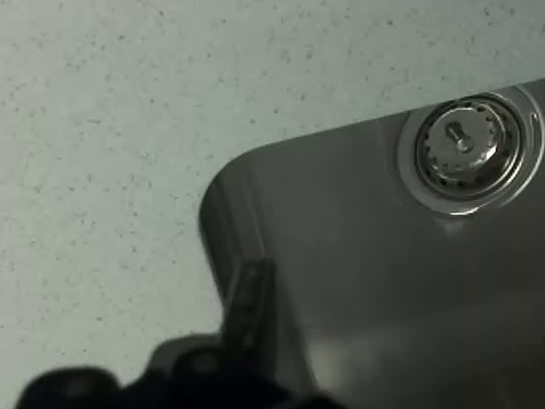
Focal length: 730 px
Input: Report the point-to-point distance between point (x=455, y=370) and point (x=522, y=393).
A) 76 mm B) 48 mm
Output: B)
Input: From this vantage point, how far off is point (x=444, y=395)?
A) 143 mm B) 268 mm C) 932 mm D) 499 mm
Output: D)
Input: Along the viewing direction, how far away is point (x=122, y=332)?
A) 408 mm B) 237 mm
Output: A)
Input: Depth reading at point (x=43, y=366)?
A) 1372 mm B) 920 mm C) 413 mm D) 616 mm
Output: C)
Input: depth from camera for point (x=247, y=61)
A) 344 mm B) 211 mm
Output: A)
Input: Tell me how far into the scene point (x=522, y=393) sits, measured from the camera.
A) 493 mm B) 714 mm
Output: A)
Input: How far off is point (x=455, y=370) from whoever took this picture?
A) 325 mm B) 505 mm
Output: B)
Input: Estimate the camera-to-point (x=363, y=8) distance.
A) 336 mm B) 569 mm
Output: A)
